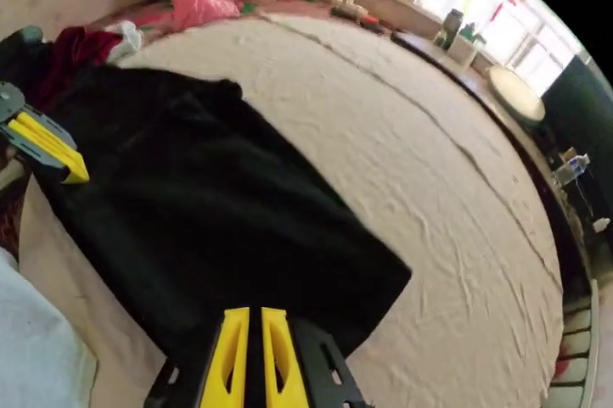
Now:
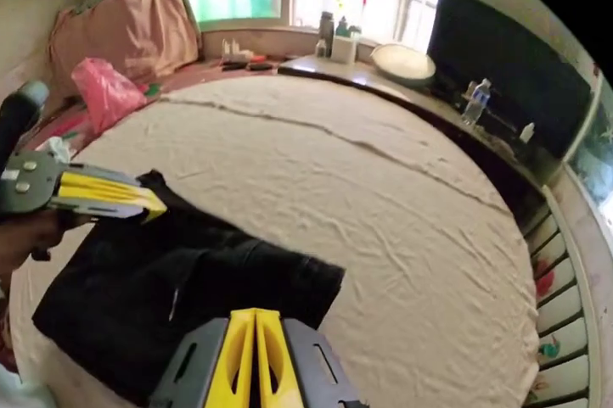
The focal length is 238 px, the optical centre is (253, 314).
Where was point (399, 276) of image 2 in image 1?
[461, 304]
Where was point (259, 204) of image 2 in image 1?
[350, 162]
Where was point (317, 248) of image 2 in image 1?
[398, 237]
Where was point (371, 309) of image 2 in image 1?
[427, 327]
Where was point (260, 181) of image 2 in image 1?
[357, 138]
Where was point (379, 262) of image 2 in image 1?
[450, 281]
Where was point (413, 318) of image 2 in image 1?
[458, 353]
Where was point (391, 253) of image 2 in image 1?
[462, 277]
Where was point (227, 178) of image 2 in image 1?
[321, 119]
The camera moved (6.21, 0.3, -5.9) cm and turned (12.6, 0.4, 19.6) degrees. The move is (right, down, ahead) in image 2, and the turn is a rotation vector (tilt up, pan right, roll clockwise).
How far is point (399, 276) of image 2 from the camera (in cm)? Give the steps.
In image 1: (461, 304)
Lens distortion: too large to triangulate
Estimated depth ≈ 35.5 cm
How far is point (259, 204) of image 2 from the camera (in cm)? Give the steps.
In image 1: (350, 162)
Lens distortion: too large to triangulate
Estimated depth ≈ 41.3 cm
